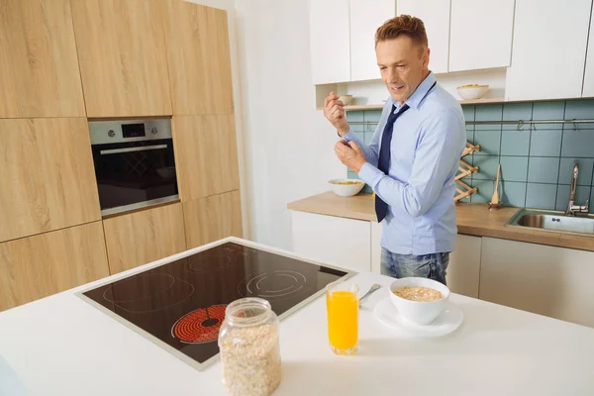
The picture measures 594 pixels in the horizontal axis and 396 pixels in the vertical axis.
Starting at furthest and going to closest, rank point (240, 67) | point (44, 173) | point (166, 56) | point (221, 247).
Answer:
point (240, 67) → point (166, 56) → point (44, 173) → point (221, 247)

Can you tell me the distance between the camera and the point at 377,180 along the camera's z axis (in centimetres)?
141

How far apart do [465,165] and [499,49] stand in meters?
0.69

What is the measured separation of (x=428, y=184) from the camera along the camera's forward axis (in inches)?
51.8

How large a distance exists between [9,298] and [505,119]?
2.83 metres

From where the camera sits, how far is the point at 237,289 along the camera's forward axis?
1.25 metres

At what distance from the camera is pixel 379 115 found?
2.71 m

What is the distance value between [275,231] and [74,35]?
211 centimetres

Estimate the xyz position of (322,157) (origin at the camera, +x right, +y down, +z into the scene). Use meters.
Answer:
(0.20, -0.31, 3.09)

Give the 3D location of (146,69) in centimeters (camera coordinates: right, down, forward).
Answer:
(-96, -82, 252)

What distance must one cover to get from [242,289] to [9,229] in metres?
1.51

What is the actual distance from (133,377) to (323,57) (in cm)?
219

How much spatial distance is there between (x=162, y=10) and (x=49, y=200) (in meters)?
1.39

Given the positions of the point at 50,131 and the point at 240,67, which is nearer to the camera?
the point at 50,131

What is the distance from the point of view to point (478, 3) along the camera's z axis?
192cm

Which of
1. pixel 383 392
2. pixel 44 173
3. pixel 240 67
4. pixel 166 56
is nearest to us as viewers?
pixel 383 392

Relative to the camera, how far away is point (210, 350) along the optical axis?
917mm

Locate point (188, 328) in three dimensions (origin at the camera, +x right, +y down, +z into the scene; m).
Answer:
(-0.28, 0.34, 1.02)

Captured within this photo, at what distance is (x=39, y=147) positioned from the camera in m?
2.09

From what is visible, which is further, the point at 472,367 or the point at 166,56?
the point at 166,56

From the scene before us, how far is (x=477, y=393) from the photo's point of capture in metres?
0.75

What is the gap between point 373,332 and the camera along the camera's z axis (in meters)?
0.97
